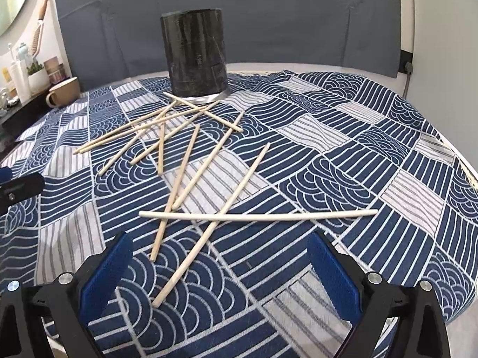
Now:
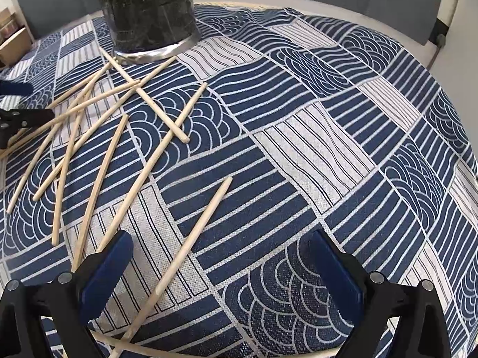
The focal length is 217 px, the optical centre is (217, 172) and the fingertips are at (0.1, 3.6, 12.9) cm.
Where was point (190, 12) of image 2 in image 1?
[225, 75]
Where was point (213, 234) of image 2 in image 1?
[265, 165]
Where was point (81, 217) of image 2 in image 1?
[177, 166]
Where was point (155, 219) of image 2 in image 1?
[230, 161]
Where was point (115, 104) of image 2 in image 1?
[187, 121]
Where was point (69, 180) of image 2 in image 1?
[164, 152]
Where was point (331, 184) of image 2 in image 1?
[324, 144]
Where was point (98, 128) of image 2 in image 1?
[179, 131]
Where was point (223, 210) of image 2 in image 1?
[268, 156]
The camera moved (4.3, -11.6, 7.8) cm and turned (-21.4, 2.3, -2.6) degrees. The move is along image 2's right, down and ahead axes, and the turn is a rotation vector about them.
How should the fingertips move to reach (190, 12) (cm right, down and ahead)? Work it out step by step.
Same point in image 1: (225, 75)
Lens distortion: too large to triangulate
Depth ≈ 19.6 cm
Right of the camera ≈ -3.1 cm
Down from the camera ≈ -18.2 cm
Offset = (right, down, depth) - fingertips = (-3.1, -18.2, 19.6) - (0.1, 3.6, 12.9) = (-3.2, -21.8, 6.7) cm
Between the fingers? no
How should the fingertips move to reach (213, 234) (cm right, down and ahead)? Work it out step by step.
Same point in image 1: (265, 165)
Lens distortion: small
Without the rotation = (265, 165) rotated by (21.4, -2.3, 2.6) degrees = (262, 82)
Parallax in y = 82 - 234 = -152 px
Pixels from centre = 82 - 172 = -90 px
Depth = (focal length * move down - pixels from centre * move ahead) / parallax = (217 * (-11.6) - (-90) * 7.8) / (-152) = (-2517.2 - (-702)) / (-152) = -1815.2 / (-152) = 11.9 cm
Right of the camera ≈ -0.3 cm
Down from the camera ≈ 3.6 cm
Offset = (right, down, depth) - fingertips = (-0.3, 3.6, 11.9) - (0.1, 3.6, 12.9) = (-0.4, 0.0, -1.0) cm
Between the fingers? yes
